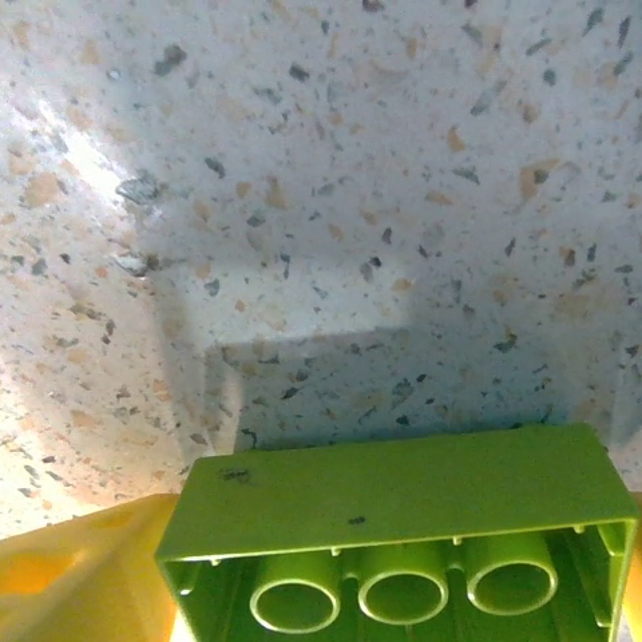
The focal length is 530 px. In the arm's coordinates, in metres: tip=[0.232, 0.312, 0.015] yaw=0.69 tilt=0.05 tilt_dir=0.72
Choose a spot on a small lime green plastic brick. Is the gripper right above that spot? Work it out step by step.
Small lime green plastic brick: pixel (403, 502)
Going straight down, the gripper lands at: (398, 520)
Gap right in the image ≈ 0.000 m
Gap up in the image ≈ 0.018 m
Image right, in the arm's axes = (cos(yaw), sin(yaw)) = (cos(0.69), sin(0.69)) = (0.771, 0.637)
Image up, in the arm's axes = (-sin(yaw), cos(yaw)) = (-0.637, 0.771)
Move = gap right × image right + gap up × image up = 0.000 × (0.771, 0.637) + 0.018 × (-0.637, 0.771) = (-0.011, 0.014) m
Target = tip + move = (0.232, 0.312) + (-0.011, 0.014) = (0.221, 0.326) m
Distance to move = √((-0.011)² + 0.014²) = 0.018 m
Lined up (within 0.02 m)? 0.018 < 0.02, so yes
